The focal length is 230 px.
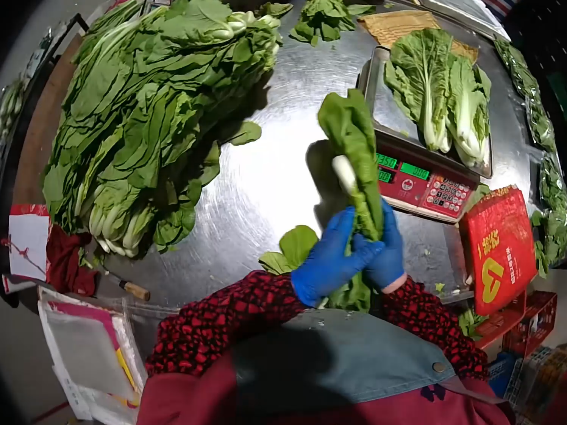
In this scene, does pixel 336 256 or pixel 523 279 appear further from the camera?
pixel 523 279

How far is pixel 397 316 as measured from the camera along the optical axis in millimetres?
303

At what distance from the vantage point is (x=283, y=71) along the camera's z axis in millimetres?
511

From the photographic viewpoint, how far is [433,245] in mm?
449

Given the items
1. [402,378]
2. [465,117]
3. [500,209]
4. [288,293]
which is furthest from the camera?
[500,209]

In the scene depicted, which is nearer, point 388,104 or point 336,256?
point 336,256

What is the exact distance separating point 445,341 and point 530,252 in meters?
0.551

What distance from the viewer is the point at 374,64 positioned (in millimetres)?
395

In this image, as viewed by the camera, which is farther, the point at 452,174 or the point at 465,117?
the point at 452,174

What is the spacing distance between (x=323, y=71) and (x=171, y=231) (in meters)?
0.517

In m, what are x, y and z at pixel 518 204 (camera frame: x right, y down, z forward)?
(0.713, -0.037, 0.439)

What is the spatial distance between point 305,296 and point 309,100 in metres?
0.430

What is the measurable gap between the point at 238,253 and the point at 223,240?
41mm

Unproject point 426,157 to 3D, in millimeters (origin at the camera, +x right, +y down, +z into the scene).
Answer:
(275, -113, 387)

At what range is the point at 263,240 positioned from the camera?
460mm

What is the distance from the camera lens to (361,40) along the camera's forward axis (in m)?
0.525

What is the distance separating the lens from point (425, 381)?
0.528 feet

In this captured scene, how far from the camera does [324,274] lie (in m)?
0.263

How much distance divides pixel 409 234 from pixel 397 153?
0.184 meters

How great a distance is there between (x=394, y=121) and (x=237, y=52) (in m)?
0.308

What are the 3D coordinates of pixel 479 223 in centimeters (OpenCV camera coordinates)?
(47.9, 2.2, 42.5)

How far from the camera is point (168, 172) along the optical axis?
0.384 metres

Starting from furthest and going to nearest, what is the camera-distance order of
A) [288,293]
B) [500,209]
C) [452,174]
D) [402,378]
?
[500,209], [452,174], [288,293], [402,378]
